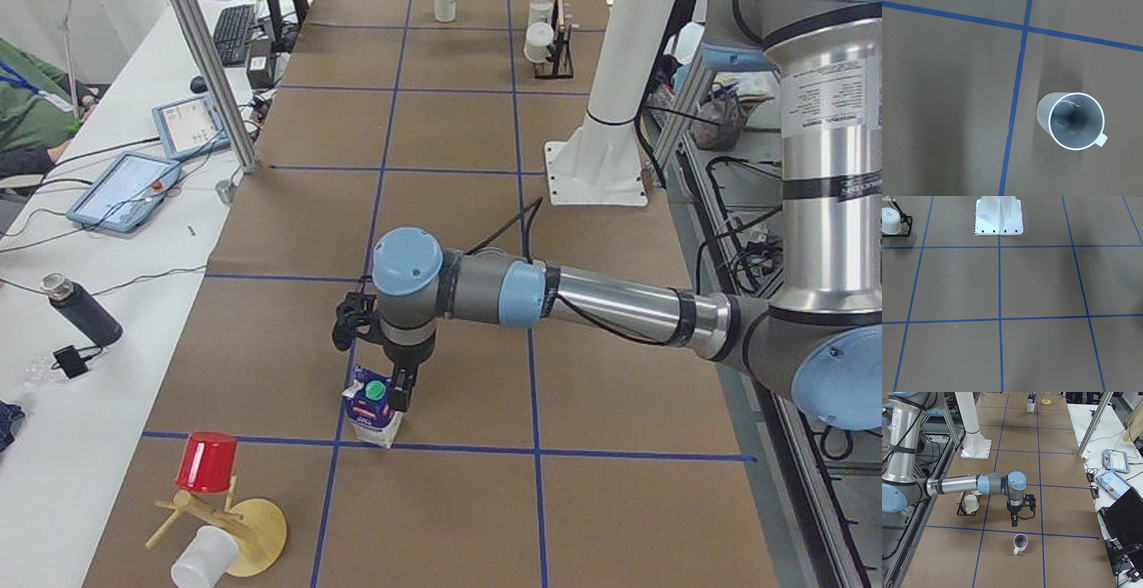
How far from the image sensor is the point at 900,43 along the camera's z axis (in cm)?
33.0

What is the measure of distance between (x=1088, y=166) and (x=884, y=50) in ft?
1.438

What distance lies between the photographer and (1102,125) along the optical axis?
0.286 metres

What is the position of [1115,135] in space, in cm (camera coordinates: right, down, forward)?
(20.8, 7.7, 38.0)

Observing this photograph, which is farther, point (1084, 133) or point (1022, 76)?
point (1022, 76)

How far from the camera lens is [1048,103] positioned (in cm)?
29.8

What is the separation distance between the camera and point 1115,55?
0.369 meters

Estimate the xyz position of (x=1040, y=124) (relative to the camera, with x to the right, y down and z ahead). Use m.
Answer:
(0.051, 0.051, 0.357)

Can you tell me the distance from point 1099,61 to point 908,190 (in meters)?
0.436

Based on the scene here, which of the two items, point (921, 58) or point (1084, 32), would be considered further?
point (1084, 32)

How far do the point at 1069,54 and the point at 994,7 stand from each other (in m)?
0.165

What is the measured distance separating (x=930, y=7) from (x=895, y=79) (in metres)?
0.142

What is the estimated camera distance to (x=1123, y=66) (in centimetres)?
37.2

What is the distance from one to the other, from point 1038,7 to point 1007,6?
57 millimetres

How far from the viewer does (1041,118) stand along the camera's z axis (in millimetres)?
320

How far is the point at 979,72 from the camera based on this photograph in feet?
1.136

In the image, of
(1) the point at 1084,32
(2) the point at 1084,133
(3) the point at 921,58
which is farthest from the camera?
(1) the point at 1084,32

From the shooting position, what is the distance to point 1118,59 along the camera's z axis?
0.370 m

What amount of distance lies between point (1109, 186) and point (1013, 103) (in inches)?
10.31

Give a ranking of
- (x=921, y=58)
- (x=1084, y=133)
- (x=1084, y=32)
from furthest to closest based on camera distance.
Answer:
(x=1084, y=32)
(x=921, y=58)
(x=1084, y=133)

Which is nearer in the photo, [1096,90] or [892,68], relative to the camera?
[892,68]

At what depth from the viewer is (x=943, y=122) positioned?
34.6cm

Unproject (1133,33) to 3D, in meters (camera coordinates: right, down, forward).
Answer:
(0.237, -0.127, 0.370)
